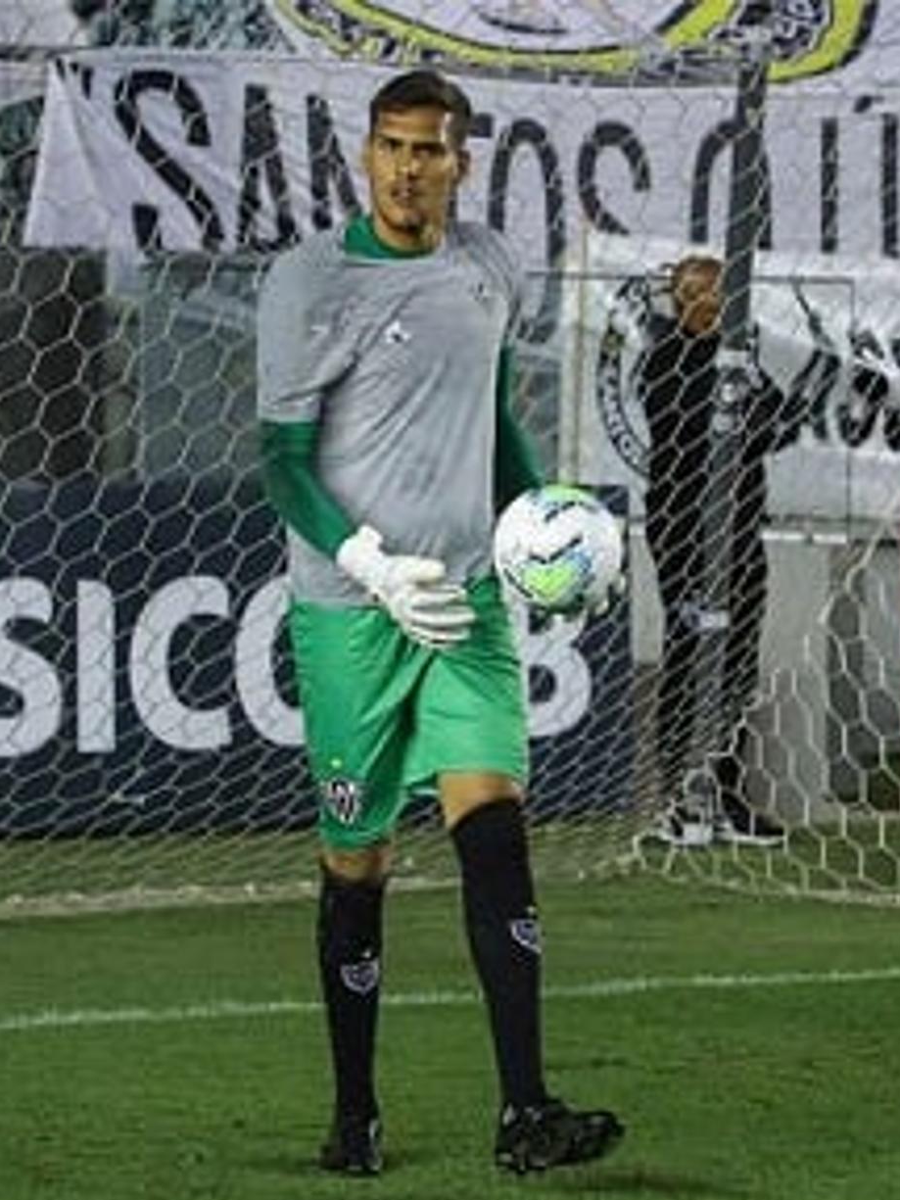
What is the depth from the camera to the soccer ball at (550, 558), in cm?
742.6
